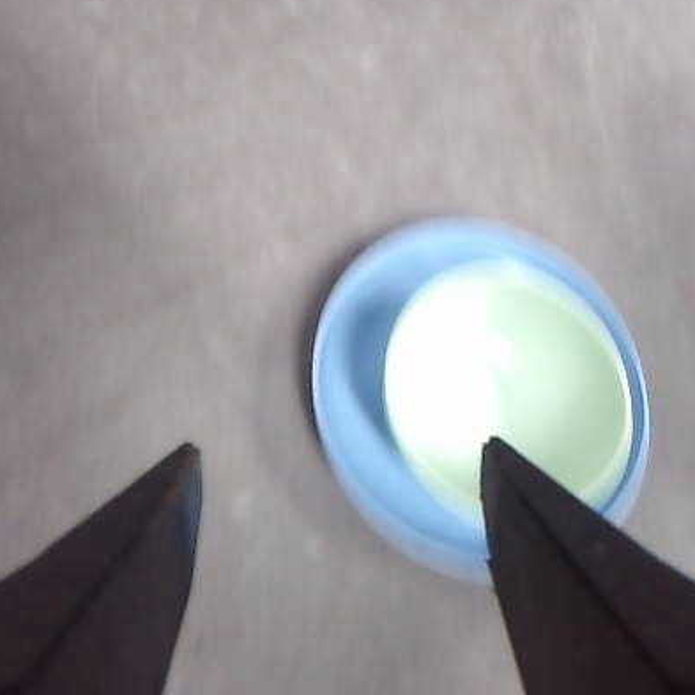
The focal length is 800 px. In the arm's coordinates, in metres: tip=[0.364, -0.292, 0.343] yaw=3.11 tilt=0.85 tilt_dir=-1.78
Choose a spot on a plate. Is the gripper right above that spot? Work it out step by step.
Plate: at (347, 379)
Spot straight below the gripper: (222, 619)
Offset right in the image ≈ 0.061 m
Offset up in the image ≈ 0.124 m
Image right, in the arm's axes = (cos(yaw), sin(yaw)) = (cos(3.11), sin(3.11)) = (-1.000, 0.032)
Image up, in the arm's axes = (-sin(yaw), cos(yaw)) = (-0.032, -1.000)
Move = offset right · image right + offset up · image up = 0.061 · (-1.000, 0.032) + 0.124 · (-0.032, -1.000) = (-0.065, -0.122) m
New position = tip + move = (0.364, -0.292) + (-0.065, -0.122) = (0.299, -0.414) m
Length of the move = √((-0.065)² + (-0.122)²) = 0.138 m
Lined up (within 0.02 m)? 0.138 ≥ 0.02, so no
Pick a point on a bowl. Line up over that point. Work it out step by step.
Bowl: at (508, 379)
Spot straight below the gripper: (222, 619)
Offset right in the image ≈ 0.162 m
Offset up in the image ≈ 0.133 m
Image right, in the arm's axes = (cos(yaw), sin(yaw)) = (cos(3.11), sin(3.11)) = (-1.000, 0.032)
Image up, in the arm's axes = (-sin(yaw), cos(yaw)) = (-0.032, -1.000)
Move = offset right · image right + offset up · image up = 0.162 · (-1.000, 0.032) + 0.133 · (-0.032, -1.000) = (-0.166, -0.128) m
New position = tip + move = (0.364, -0.292) + (-0.166, -0.128) = (0.198, -0.420) m
Length of the move = √((-0.166)² + (-0.128)²) = 0.210 m
Lined up before the move (within 0.02 m)? 0.210 ≥ 0.02, so no
